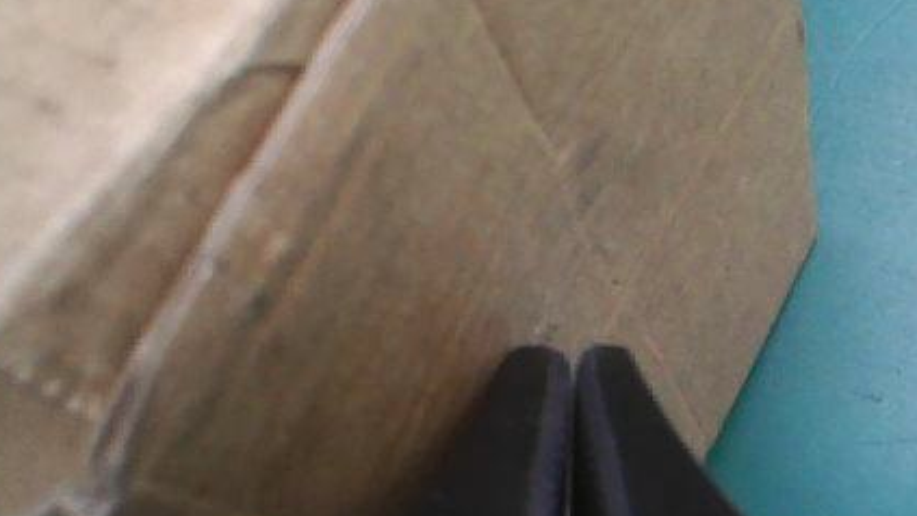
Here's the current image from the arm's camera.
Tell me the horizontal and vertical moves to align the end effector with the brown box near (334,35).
17 millimeters left, 53 millimeters up

